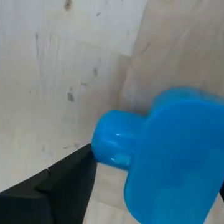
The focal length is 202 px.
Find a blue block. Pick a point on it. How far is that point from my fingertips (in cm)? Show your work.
Where the fingertips would meet: pixel (151, 149), depth ≈ 11.0 cm
Blue block: pixel (180, 158), depth ≈ 7.7 cm
Forward = object depth - fingertip depth = 7.7 - 11.0 = -3.3 cm
Right of the fingertips ≈ 0.9 cm
Down from the fingertips ≈ -0.2 cm
Total distance = sqrt(forward^2 + right^2 + down^2) = sqrt((-3.3)^2 + 0.9^2 + (-0.2)^2) = 3.4 cm
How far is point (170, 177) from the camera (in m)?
0.081
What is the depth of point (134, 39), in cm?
9.9
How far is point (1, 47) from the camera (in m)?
0.109
